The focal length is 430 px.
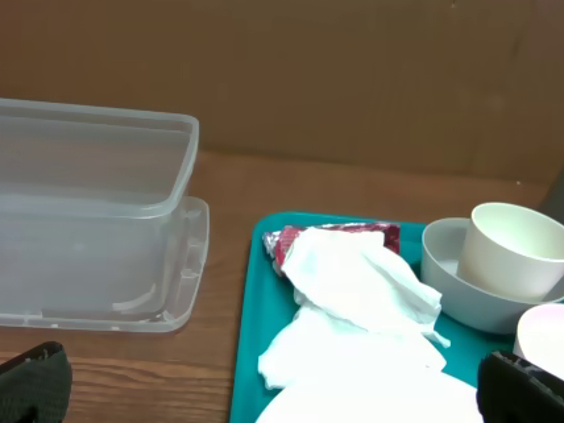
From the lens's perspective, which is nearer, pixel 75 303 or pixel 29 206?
pixel 29 206

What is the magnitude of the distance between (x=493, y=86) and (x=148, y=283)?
51.7 centimetres

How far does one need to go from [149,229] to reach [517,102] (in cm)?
54.2

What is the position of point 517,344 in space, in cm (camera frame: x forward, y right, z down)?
(27.6, 15.2, 8.6)

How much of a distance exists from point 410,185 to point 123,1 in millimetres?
431

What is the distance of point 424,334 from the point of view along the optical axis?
31.5cm

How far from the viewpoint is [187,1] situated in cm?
50.8

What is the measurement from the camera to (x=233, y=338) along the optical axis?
31.7 centimetres

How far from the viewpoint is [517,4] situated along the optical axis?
0.528 metres

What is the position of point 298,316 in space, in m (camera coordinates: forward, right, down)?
(0.318, 0.012, 0.078)

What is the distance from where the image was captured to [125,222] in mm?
262

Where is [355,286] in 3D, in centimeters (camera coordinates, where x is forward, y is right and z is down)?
(33.5, 5.7, 5.9)

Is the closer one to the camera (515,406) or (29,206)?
(515,406)

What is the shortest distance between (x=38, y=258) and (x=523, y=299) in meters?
0.344

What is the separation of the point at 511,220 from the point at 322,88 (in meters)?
0.312

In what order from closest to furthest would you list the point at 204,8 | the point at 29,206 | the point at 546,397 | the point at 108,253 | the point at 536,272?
the point at 546,397 → the point at 29,206 → the point at 108,253 → the point at 536,272 → the point at 204,8

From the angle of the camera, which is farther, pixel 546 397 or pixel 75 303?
pixel 75 303

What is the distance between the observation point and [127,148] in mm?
423

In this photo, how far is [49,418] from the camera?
8.6 centimetres

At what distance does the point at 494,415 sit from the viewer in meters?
0.090

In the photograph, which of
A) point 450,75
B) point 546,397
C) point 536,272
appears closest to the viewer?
point 546,397

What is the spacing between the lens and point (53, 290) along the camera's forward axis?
29.8cm

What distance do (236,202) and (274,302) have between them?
0.567ft
